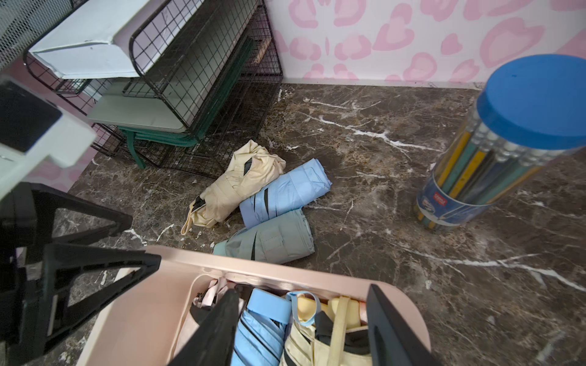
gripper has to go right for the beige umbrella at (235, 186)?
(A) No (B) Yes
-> (A) No
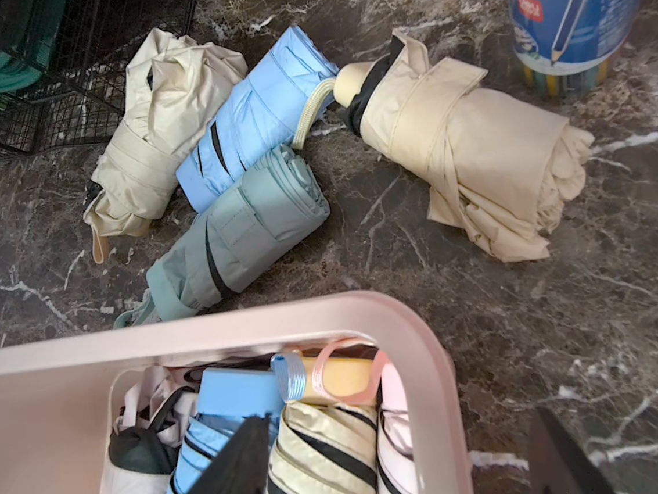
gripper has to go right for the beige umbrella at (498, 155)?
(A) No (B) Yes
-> (B) Yes
